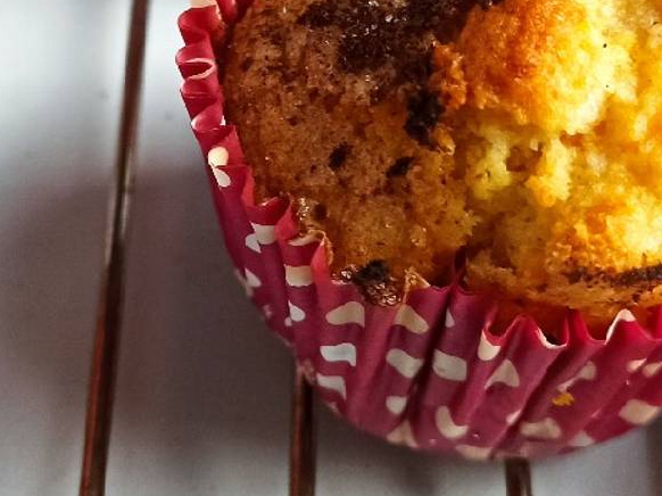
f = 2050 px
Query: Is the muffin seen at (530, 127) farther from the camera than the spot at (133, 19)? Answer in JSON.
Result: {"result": false}
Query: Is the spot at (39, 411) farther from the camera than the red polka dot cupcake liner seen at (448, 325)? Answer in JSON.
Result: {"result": true}
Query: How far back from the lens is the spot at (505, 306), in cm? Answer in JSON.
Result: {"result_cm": 19.5}
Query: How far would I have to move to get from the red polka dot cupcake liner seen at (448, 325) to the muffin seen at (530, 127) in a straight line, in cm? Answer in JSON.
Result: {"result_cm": 2.0}
